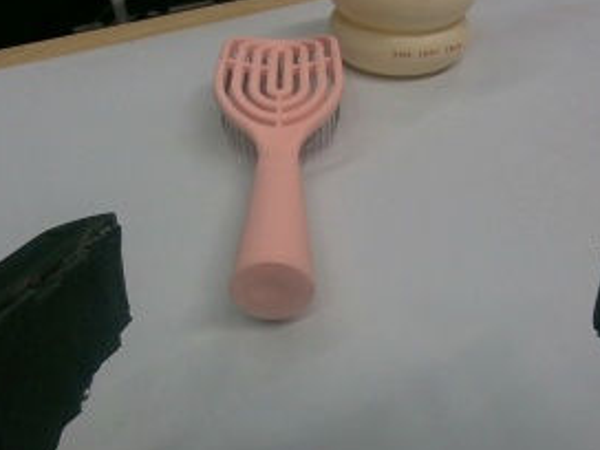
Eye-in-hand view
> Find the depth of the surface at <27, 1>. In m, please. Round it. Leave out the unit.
1.50
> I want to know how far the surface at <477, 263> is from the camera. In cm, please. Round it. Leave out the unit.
21
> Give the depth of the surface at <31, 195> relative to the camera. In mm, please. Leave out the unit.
251
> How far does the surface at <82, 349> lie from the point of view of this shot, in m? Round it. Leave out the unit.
0.08
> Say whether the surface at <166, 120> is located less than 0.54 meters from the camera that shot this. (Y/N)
Y
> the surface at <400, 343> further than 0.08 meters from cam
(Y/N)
Y
